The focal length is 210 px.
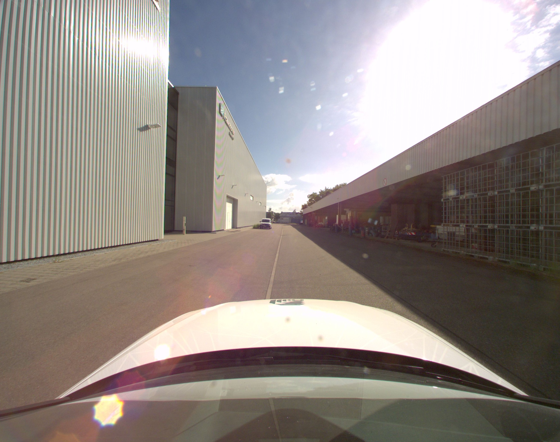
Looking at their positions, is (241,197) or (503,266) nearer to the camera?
(503,266)

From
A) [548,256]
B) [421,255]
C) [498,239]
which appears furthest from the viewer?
[421,255]

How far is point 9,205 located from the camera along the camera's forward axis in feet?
17.6

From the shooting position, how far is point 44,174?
6124 mm

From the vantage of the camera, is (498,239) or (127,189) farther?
(127,189)

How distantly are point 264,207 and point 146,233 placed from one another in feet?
210

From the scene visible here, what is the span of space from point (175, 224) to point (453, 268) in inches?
848

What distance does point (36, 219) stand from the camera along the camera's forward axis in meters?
5.97

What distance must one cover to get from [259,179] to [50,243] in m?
51.5

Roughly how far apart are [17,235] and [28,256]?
2.07 feet

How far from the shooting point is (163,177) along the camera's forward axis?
1210 centimetres

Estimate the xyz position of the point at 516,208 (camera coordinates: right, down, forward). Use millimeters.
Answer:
(8002, -381, 7220)

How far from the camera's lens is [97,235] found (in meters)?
7.93

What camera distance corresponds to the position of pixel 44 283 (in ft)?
14.1

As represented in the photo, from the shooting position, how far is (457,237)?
8774mm

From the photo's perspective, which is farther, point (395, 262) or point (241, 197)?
point (241, 197)

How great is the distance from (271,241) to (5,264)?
11.8 metres

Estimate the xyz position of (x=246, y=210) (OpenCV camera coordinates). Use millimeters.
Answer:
(-6916, -1761, 39104)

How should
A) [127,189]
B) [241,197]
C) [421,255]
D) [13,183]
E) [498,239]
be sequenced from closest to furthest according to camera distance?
[13,183], [498,239], [421,255], [127,189], [241,197]

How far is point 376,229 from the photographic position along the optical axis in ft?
63.9

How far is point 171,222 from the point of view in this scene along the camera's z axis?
815 inches

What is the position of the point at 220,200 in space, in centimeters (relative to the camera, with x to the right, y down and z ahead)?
(-698, -210, 2291)

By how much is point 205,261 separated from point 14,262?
4783 mm
